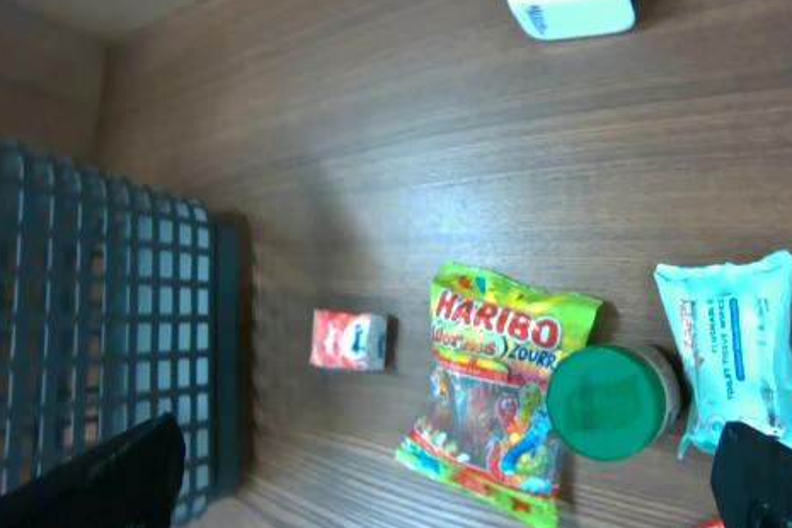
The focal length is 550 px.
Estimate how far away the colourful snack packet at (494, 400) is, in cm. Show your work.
Actual span ≈ 16.7 cm
Opposite edges: (475, 496), (518, 283)
Span in the image = √((518 − 475)² + (496 − 283)²) = 217 px
Distance from the camera = focal length × actual span ÷ span in the image = 550 × 16.7 ÷ 217 = 42.3 cm
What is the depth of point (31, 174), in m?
0.460
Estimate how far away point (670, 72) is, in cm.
40.6
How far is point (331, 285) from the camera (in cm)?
56.3
